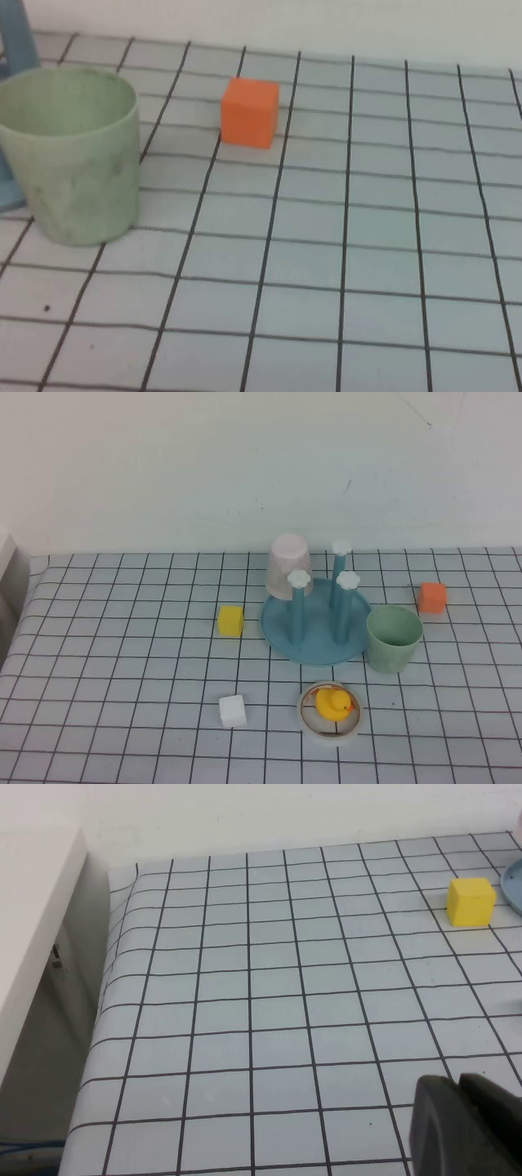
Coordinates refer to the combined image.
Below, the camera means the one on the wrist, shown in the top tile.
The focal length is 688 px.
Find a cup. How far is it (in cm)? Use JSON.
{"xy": [73, 156], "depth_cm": 37.8}
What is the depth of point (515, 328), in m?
0.40
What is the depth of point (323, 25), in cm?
59.2
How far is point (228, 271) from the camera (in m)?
0.40
